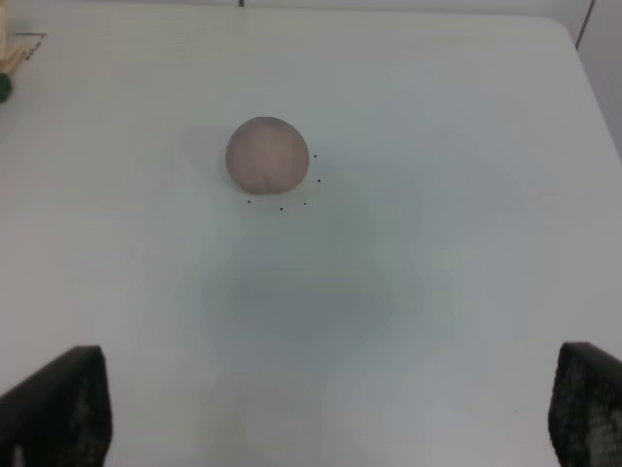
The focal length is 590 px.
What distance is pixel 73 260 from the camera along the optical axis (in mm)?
458

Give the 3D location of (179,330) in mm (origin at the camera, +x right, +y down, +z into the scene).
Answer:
(-94, 67, 416)

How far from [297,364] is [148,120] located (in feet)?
0.986

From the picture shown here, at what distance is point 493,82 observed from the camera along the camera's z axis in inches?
23.93

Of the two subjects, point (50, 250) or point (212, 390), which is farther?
point (50, 250)

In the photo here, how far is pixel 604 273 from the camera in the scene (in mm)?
449

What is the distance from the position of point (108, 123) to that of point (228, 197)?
158 millimetres

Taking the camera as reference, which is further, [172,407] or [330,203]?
[330,203]

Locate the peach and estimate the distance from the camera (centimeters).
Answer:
[267,156], 46.2 centimeters

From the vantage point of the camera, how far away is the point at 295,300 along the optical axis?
43.2cm

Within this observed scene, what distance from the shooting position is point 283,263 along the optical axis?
45.5 centimetres

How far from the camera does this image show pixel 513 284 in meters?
0.441

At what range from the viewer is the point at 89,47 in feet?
2.134

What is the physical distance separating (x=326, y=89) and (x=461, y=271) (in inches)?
9.94

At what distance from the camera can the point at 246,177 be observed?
47.7cm

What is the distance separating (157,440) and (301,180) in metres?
0.228

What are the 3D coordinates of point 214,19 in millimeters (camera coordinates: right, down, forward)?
(-114, -248, 690)

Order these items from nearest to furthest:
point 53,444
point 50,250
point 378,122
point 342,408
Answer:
point 53,444, point 342,408, point 50,250, point 378,122
